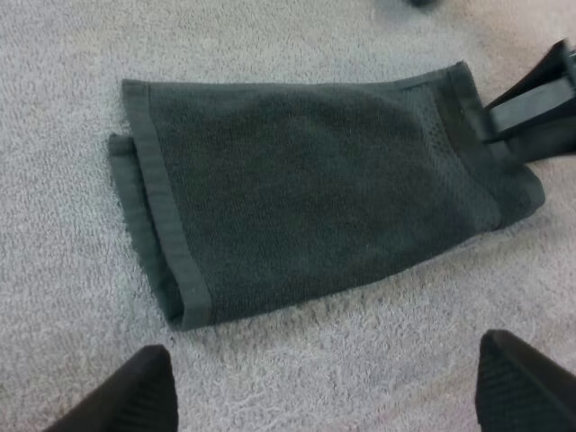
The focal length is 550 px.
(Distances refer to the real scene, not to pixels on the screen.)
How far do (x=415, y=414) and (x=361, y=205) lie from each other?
0.435ft

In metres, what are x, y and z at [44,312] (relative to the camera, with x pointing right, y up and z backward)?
(-0.118, -0.040, -0.256)

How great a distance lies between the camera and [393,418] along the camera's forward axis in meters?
0.320

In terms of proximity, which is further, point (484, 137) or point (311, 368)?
point (484, 137)

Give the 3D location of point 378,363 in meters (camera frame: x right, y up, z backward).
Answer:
(0.046, -0.082, -0.328)

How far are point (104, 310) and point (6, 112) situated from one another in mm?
112

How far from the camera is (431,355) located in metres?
0.348

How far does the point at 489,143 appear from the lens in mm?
427

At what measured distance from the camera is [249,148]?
0.335 metres

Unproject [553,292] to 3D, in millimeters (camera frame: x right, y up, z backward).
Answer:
(192, -51, -418)

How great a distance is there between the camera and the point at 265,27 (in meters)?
0.375

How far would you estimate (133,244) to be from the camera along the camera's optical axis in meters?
0.286

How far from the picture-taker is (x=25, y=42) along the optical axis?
29.5 centimetres

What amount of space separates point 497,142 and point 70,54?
0.305 metres

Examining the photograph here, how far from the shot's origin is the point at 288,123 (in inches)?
14.00

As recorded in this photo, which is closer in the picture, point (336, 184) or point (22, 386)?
point (22, 386)

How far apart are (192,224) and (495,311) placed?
0.724 feet

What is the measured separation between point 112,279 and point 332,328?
0.126 meters

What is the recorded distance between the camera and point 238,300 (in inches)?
11.64

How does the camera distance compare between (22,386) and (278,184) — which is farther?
(278,184)

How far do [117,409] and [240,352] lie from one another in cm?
22.2
